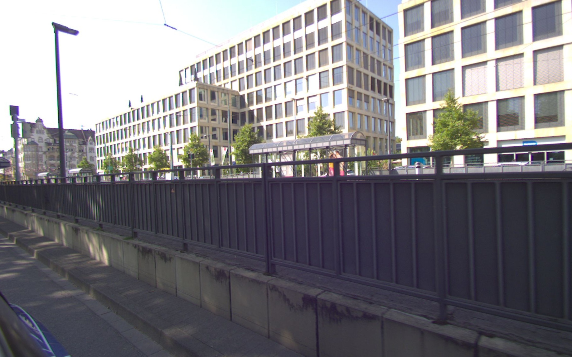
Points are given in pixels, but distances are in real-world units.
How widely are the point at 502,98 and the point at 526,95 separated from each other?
5.83 ft

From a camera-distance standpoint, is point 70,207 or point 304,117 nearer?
point 70,207

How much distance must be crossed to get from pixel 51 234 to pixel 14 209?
5.26 m

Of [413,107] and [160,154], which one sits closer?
[413,107]

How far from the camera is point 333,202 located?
45.5ft

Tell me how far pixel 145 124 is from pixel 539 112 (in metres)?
74.8

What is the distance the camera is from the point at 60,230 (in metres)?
6.67

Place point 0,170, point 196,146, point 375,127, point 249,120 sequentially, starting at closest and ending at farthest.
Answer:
point 0,170, point 196,146, point 375,127, point 249,120

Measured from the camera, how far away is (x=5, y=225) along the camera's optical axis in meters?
10.3

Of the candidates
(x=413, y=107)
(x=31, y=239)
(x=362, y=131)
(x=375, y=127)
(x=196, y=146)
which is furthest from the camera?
(x=375, y=127)

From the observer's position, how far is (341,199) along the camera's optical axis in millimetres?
14654

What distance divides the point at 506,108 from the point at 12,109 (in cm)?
3537

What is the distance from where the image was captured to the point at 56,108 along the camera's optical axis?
7.61 metres

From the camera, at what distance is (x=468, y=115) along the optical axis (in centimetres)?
2458

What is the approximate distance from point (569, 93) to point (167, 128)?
217 ft

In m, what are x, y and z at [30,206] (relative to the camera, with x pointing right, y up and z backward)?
(-7.63, -0.81, -9.30)

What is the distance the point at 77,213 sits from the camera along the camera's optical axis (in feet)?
20.8

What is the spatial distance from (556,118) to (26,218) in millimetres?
35558

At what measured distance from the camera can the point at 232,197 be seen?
19.8 m

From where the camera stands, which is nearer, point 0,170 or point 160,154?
point 0,170

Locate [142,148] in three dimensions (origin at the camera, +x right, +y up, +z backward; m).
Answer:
(-35.83, 7.38, -77.71)

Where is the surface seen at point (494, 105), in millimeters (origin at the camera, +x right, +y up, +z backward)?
(19499, 6674, -29022)

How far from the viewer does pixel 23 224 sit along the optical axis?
940 centimetres
